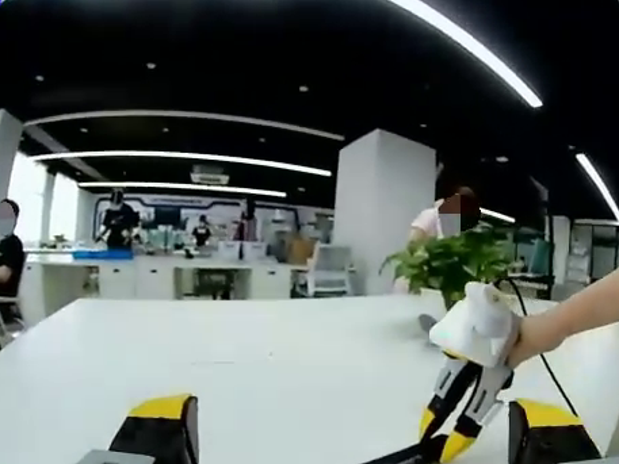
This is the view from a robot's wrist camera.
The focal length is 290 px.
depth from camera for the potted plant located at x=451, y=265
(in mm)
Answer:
681 millimeters
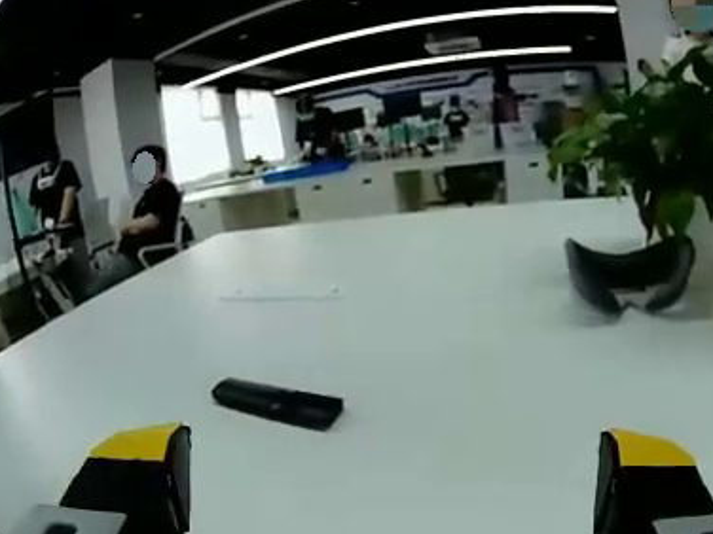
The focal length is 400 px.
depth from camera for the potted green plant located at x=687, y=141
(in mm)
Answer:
325 millimeters
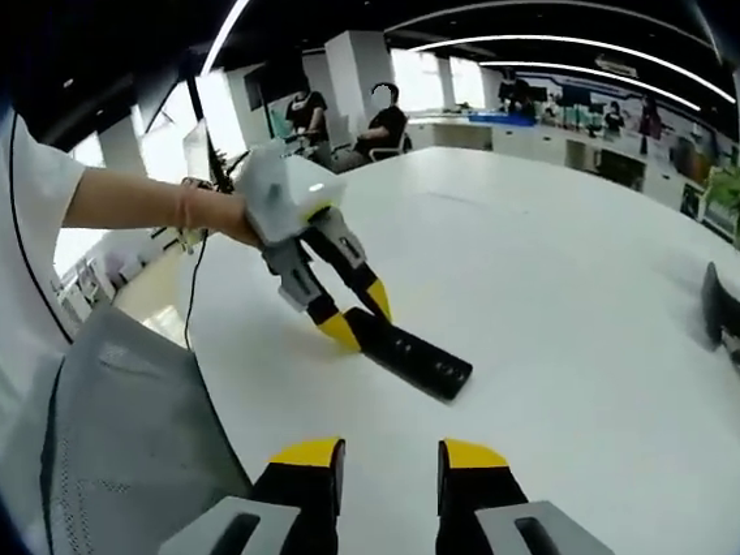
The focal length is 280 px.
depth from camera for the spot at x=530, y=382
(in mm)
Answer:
200 millimeters
